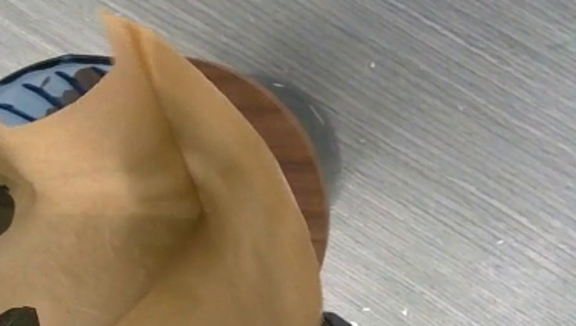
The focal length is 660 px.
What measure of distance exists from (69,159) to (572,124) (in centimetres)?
24.8

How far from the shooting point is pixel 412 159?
0.329 m

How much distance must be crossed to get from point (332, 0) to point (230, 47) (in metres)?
0.053

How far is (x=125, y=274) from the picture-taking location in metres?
0.152

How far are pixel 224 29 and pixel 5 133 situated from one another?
0.208 metres

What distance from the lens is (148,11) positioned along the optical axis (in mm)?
337

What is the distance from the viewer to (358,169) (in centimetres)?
33.3

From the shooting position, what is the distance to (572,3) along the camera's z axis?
31.3 cm

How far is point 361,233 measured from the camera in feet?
1.103

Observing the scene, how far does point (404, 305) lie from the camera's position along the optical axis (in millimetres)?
338

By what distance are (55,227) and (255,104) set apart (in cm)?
6.8

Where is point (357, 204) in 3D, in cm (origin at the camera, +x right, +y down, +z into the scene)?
(3.3, 2.1, 33.5)

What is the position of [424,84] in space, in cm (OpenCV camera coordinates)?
(6.1, -3.5, 32.4)

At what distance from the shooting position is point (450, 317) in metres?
0.335

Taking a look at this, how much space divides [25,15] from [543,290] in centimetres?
29.5

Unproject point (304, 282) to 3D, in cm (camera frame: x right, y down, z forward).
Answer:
(0.3, 2.4, 13.2)

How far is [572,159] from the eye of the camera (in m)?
0.320

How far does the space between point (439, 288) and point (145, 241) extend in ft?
0.709
